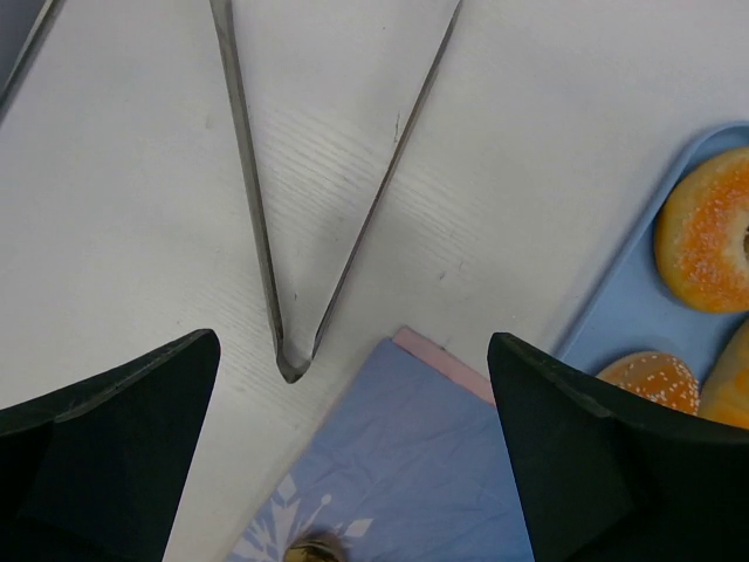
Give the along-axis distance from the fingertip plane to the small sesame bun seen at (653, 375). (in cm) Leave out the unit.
4.3
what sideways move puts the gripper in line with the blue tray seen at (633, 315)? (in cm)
16.7 to the right
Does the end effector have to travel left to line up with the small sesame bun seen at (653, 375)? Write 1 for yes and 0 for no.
0
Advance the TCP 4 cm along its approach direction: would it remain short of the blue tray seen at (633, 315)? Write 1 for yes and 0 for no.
1
